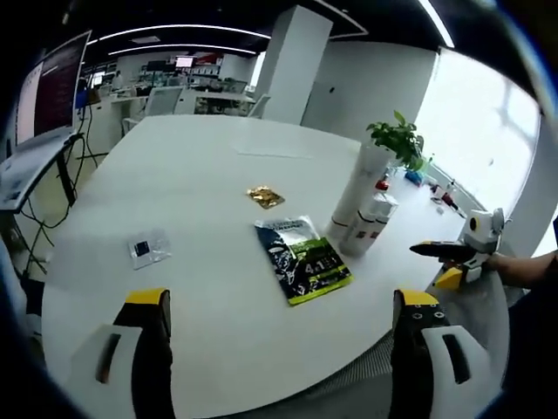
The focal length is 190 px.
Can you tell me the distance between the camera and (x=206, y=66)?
12.620 ft

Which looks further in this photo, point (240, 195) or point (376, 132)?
point (376, 132)

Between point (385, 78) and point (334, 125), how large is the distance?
1329mm

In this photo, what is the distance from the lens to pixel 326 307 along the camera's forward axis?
22.6cm

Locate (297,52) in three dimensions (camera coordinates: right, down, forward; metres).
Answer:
(0.243, -2.473, 2.130)

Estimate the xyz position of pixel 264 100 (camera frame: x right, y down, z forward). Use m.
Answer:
(-0.193, -1.182, 1.758)

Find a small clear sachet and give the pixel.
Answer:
(147, 248)

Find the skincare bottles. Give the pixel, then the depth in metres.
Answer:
(359, 218), 0.278 metres

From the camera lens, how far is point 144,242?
0.220 meters

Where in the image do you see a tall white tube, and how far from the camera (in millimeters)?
(353, 196), 297 millimeters

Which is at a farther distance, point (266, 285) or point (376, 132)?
point (376, 132)

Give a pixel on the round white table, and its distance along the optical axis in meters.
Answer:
[200, 175], 0.403 meters

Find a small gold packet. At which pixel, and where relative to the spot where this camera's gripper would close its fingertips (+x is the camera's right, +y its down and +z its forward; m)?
(265,197), offset (-0.033, -0.075, 0.268)

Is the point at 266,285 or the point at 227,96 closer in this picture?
the point at 266,285

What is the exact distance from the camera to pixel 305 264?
0.904ft

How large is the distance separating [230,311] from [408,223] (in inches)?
22.63

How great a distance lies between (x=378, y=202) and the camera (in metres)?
0.257

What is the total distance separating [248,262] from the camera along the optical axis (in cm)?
25.7

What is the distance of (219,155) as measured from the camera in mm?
508

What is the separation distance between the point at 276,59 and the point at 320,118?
1.495 meters

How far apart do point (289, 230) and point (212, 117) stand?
0.885m

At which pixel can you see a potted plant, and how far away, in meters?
(397,140), 0.814 meters

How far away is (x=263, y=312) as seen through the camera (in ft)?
0.664
